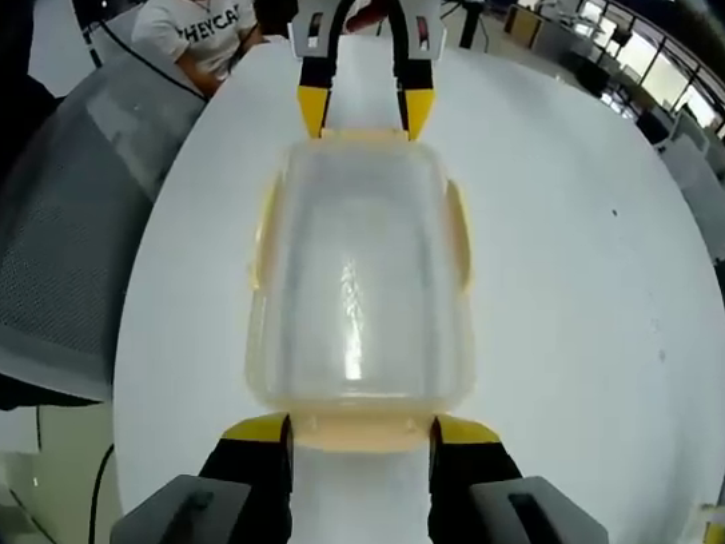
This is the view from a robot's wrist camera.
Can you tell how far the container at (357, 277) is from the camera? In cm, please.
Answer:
19.3 centimeters
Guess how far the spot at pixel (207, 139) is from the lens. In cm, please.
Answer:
28.9 centimeters
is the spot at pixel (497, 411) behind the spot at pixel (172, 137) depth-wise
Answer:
Nope
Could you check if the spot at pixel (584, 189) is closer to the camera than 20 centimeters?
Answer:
Nope
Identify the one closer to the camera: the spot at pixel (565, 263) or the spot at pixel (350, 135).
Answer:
The spot at pixel (350, 135)
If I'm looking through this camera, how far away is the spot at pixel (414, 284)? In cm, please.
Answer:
19.1 centimeters
